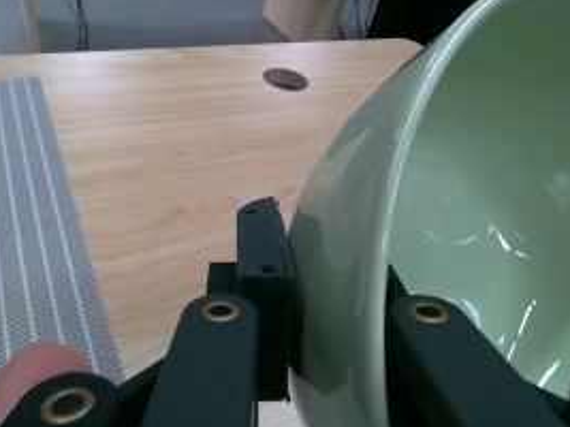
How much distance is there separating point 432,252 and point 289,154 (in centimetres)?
25.4

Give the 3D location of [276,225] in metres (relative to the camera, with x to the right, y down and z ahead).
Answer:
(-0.002, 0.003, 0.099)

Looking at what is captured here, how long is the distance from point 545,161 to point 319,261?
4.61 inches

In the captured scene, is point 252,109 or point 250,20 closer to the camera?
point 252,109

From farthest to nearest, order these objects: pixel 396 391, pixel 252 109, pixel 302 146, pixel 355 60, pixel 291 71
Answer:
pixel 355 60 > pixel 291 71 > pixel 252 109 > pixel 302 146 > pixel 396 391

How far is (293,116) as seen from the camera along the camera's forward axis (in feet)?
1.454

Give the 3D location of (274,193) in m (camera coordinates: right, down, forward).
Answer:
(-0.009, -0.016, 0.355)

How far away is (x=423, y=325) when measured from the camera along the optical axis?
0.230 ft

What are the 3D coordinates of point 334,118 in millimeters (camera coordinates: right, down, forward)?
(47, -93, 457)

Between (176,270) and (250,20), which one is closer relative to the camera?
(176,270)

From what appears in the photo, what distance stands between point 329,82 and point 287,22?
6.139 feet

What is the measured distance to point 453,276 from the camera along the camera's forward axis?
0.524 ft

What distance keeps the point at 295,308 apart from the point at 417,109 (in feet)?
0.136

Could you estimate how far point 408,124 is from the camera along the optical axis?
0.239ft

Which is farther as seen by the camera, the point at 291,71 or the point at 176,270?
the point at 291,71

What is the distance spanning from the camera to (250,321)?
0.071 metres

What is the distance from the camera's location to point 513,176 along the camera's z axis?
0.165 m

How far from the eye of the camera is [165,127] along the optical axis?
38.8 centimetres

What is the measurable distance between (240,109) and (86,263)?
0.721 ft

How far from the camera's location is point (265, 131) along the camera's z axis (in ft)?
1.360

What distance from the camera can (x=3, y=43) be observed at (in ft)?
5.395

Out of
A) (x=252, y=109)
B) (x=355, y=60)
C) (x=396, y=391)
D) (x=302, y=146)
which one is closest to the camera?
(x=396, y=391)

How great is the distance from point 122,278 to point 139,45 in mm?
1747
